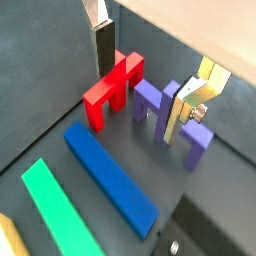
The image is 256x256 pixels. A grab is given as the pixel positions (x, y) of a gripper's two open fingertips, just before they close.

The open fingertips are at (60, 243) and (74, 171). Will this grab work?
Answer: No

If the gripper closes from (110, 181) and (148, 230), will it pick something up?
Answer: No

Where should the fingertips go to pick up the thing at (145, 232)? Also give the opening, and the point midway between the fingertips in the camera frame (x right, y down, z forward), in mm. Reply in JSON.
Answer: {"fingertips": [[92, 200], [117, 155]], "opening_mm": 78, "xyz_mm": [-34, 65, 287]}

